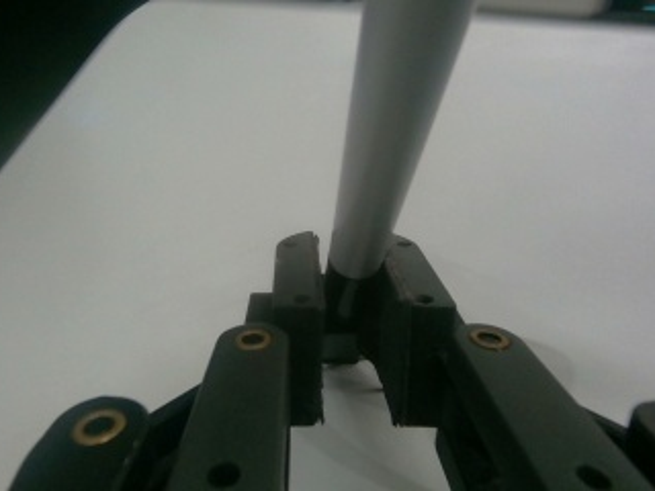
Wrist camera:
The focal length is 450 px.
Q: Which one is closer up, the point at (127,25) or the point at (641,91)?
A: the point at (641,91)
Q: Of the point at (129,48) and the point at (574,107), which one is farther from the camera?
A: the point at (129,48)
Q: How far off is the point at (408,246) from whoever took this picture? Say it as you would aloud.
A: one hundred ten millimetres
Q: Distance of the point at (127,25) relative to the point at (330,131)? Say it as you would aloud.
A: one hundred seventy-four millimetres
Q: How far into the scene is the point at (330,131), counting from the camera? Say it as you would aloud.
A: one hundred fifty-eight millimetres
